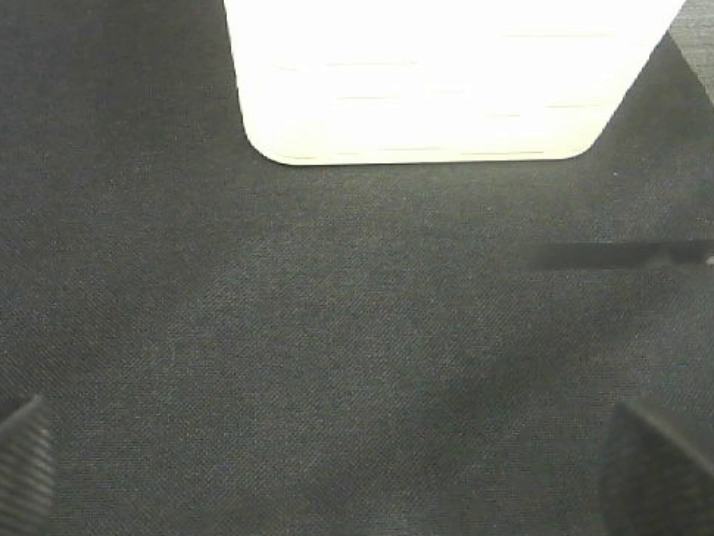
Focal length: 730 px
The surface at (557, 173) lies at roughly 436 millimeters from the camera.
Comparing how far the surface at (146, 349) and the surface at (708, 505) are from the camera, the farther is the surface at (146, 349).
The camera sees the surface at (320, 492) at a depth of 323 millimeters.
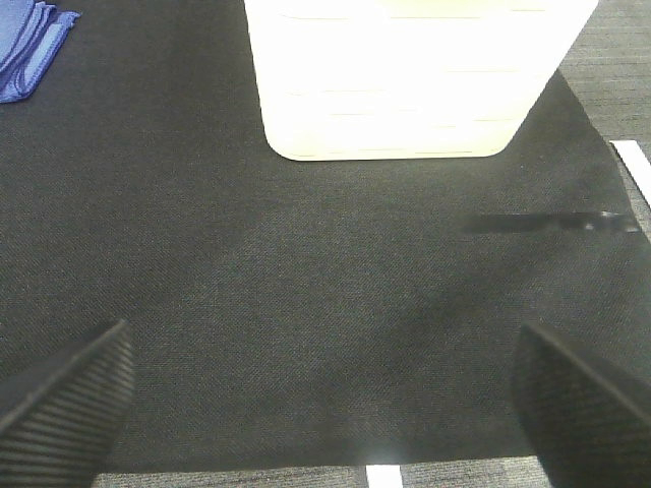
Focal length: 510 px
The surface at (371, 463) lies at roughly 302 millimeters from the camera.
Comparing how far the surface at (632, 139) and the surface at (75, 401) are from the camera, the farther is the surface at (632, 139).
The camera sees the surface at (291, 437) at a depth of 306 millimeters.
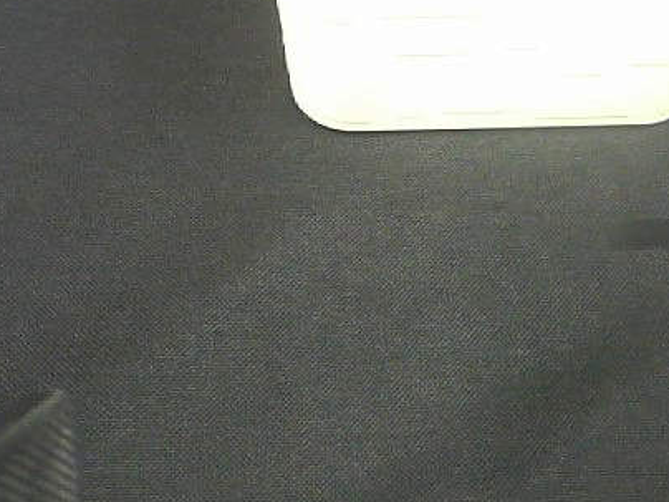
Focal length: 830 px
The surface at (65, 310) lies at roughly 372 millimeters from the camera.
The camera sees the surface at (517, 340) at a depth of 360 millimeters.
